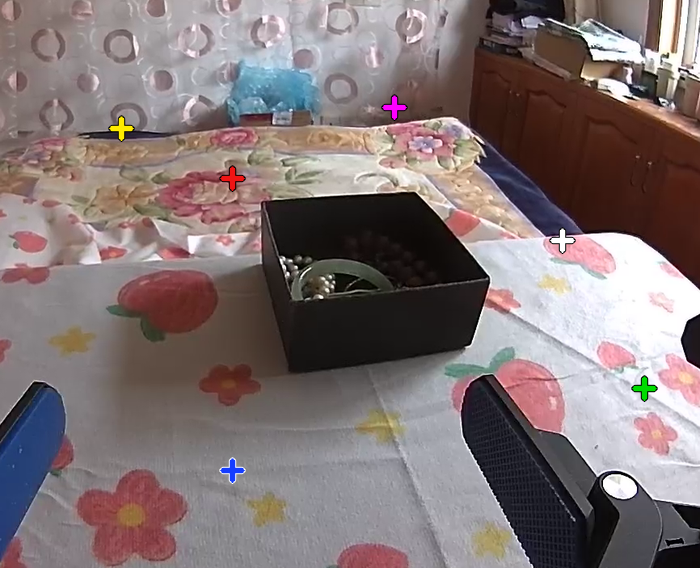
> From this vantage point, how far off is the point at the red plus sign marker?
Approx. 3.9 ft.
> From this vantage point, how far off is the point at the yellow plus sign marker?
Approx. 6.2 ft.
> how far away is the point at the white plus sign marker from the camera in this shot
Approx. 1.6 ft.
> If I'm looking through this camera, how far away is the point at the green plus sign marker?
Approx. 1.0 ft.
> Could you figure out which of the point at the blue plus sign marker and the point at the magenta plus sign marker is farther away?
The point at the magenta plus sign marker.
